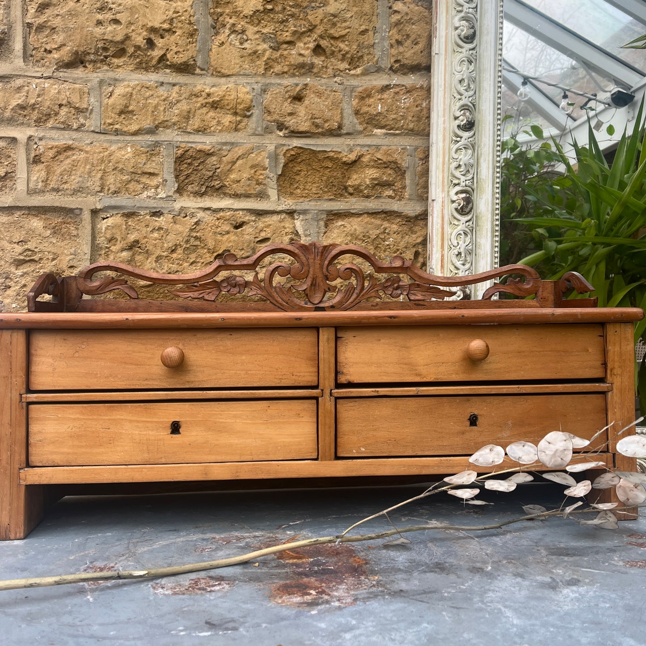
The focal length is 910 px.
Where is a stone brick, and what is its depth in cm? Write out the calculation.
Pixel: (184, 239)
Edges: (94, 247), (293, 228)
Size in pixels = √((293 - 94)² + (247 - 228)²) = 200 px
Physical size ≈ 27.9 cm
Distance = focal length × physical size / size in pixels = 910 × 27.9 / 200 = 126.9 cm
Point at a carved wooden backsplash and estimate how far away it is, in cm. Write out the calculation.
Pixel: (310, 281)
Edges: (35, 285), (585, 281)
Size in pixels = √((585 - 35)² + (285 - 281)²) = 550 px
Physical size ≈ 69.7 cm
Distance = focal length × physical size / size in pixels = 910 × 69.7 / 550 = 115.3 cm
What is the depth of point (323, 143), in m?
1.290
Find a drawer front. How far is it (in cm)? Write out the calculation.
Pixel: (194, 369)
Edges: (31, 359), (316, 357)
Size in pixels = √((316 - 31)² + (359 - 357)²) = 285 px
Physical size ≈ 32.5 cm
Distance = focal length × physical size / size in pixels = 910 × 32.5 / 285 = 103.8 cm
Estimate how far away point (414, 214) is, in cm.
130.2
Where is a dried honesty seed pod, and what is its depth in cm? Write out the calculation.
Pixel: (583, 466)
Edges: (565, 470), (605, 462)
Size in pixels = √((605 - 565)² + (470 - 462)²) = 41 px
Physical size ≈ 4.3 cm
Distance = focal length × physical size / size in pixels = 910 × 4.3 / 41 = 95.4 cm
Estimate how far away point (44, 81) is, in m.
1.249
